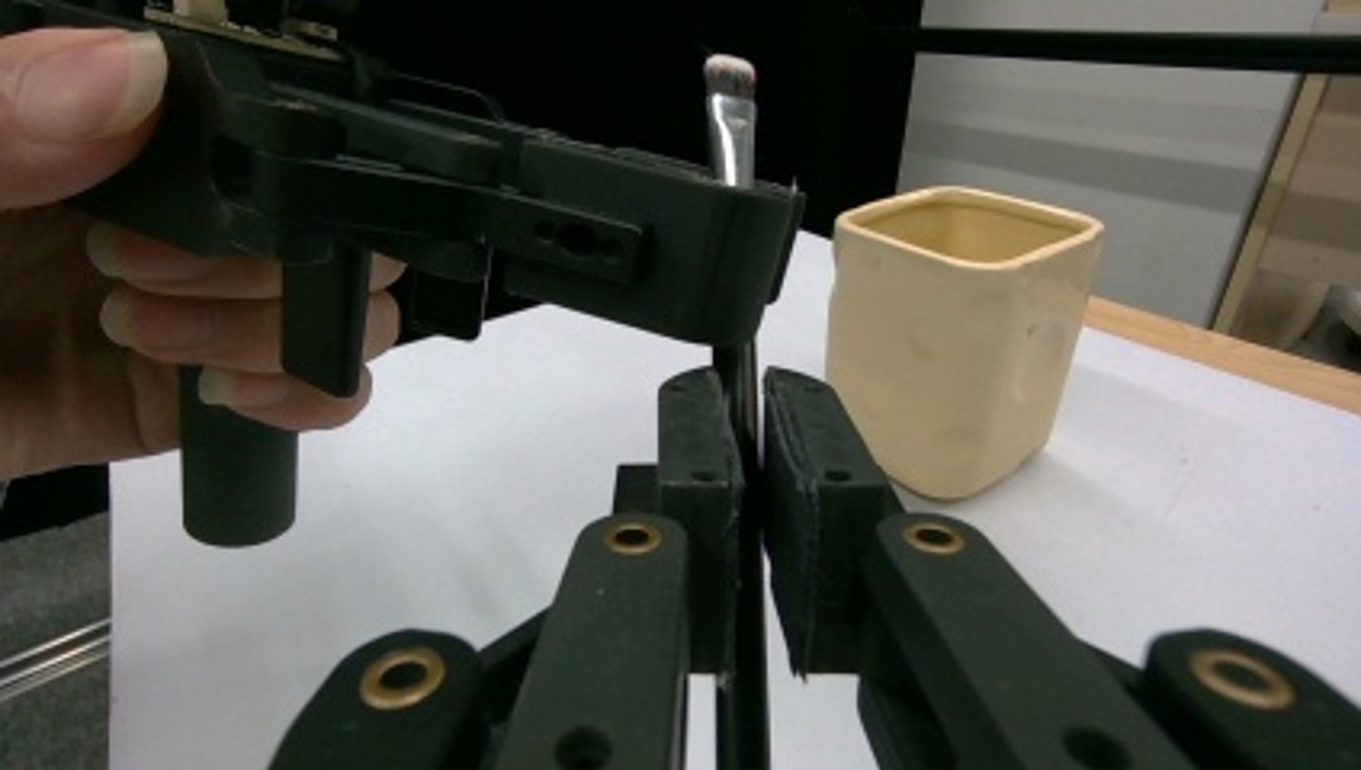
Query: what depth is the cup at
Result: 25.1 cm.
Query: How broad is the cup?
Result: 10.0 cm.
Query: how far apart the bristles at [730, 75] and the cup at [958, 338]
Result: 16.2 cm.
